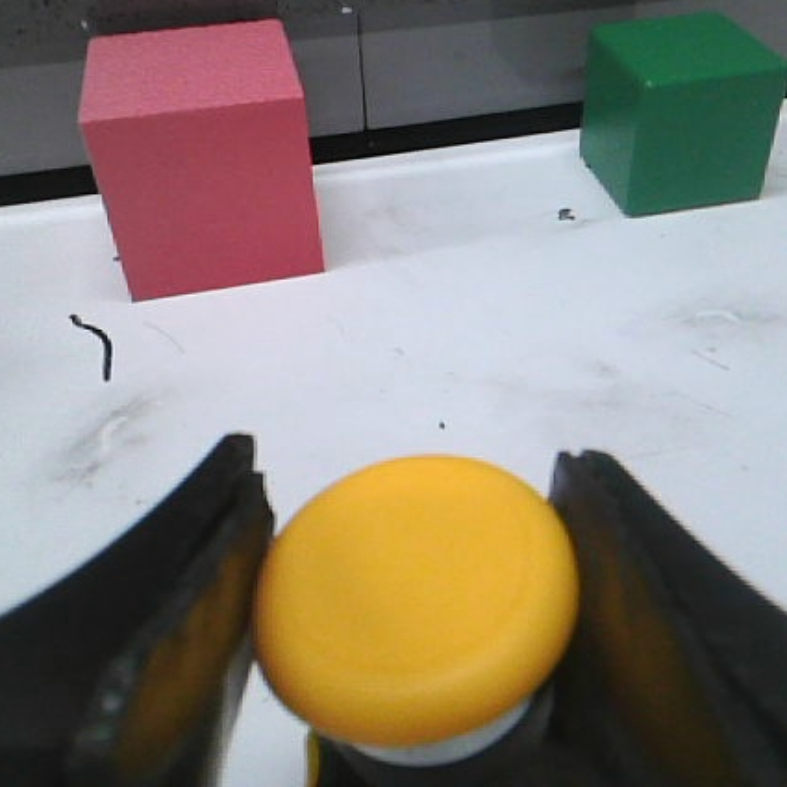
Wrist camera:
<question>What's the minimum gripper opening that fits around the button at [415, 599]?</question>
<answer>35 mm</answer>
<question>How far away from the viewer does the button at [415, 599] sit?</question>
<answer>97 mm</answer>
